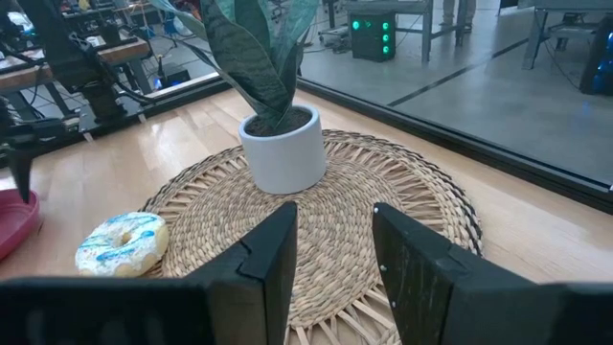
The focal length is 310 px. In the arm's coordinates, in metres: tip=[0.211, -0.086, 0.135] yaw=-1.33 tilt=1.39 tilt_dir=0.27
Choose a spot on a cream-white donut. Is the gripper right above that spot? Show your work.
Cream-white donut: at (124, 245)
Going straight down, the gripper lands: below the image
Offset right in the image ~ -0.207 m
Offset up in the image ~ 0.131 m
Image right, in the arm's axes = (cos(yaw), sin(yaw)) = (cos(-1.33), sin(-1.33)) = (0.238, -0.971)
Image up, in the arm's axes = (-sin(yaw), cos(yaw)) = (0.971, 0.238)
Move = offset right * image right + offset up * image up = -0.207 * (0.238, -0.971) + 0.131 * (0.971, 0.238) = (0.078, 0.232) m
Goal = tip + move = (0.211, -0.086) + (0.078, 0.232) = (0.289, 0.146) m
Length of the move = sqrt(0.078**2 + 0.232**2) = 0.245 m
Lined up (within 0.02 m)? 0.245 >= 0.02, so no
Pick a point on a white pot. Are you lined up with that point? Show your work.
White pot: at (285, 156)
Going straight down, the gripper lands: below the image
Offset right in the image ~ -0.047 m
Offset up in the image ~ 0.214 m
Image right, in the arm's axes = (cos(yaw), sin(yaw)) = (cos(-1.33), sin(-1.33)) = (0.238, -0.971)
Image up, in the arm's axes = (-sin(yaw), cos(yaw)) = (0.971, 0.238)
Move = offset right * image right + offset up * image up = -0.047 * (0.238, -0.971) + 0.214 * (0.971, 0.238) = (0.197, 0.097) m
Goal = tip + move = (0.211, -0.086) + (0.197, 0.097) = (0.408, 0.011) m
Length of the move = sqrt(0.197**2 + 0.097**2) = 0.220 m
Lined up (within 0.02 m)? 0.220 >= 0.02, so no
